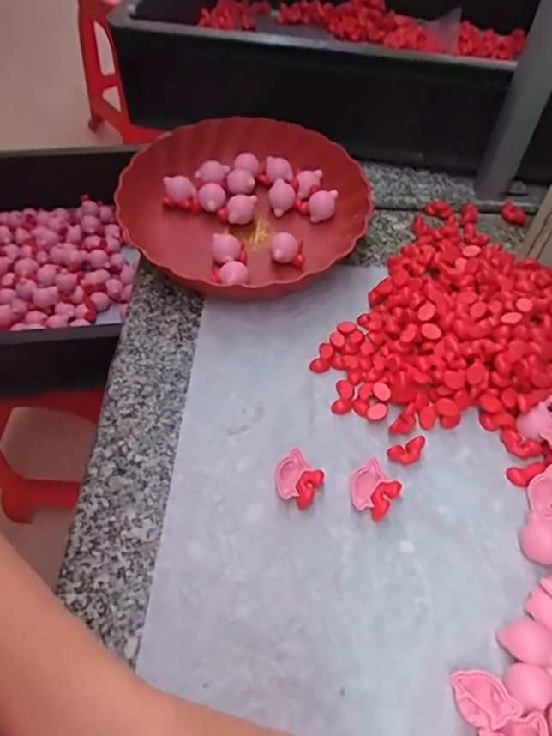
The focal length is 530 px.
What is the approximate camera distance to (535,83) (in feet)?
1.605

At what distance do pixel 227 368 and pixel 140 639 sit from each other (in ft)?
0.705

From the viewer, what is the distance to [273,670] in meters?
0.321

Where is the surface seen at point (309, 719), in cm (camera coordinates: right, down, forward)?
(1.9, 20.5, 30.8)

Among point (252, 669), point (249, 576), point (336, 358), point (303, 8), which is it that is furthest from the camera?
point (303, 8)

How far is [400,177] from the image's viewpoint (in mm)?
617

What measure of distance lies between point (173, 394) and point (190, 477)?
0.077 metres

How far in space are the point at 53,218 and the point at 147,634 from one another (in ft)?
2.447

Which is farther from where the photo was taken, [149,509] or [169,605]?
[149,509]

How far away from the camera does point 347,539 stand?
37.0 cm

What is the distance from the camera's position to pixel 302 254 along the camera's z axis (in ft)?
1.700

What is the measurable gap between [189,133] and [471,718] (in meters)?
0.566

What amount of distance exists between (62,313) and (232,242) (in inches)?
14.76

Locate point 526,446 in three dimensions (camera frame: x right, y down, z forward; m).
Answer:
(0.194, 0.061, 0.408)

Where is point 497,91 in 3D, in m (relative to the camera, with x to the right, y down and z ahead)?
(0.223, -0.279, 0.531)

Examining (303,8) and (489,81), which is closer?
(489,81)

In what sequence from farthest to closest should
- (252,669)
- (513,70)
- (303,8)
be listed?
1. (303,8)
2. (513,70)
3. (252,669)

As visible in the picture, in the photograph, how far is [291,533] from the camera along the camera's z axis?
1.217 feet

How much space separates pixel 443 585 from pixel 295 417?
0.160 m

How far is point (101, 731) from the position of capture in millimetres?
213

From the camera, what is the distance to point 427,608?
344mm

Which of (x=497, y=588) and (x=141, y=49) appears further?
(x=141, y=49)

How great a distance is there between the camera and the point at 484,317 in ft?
1.463
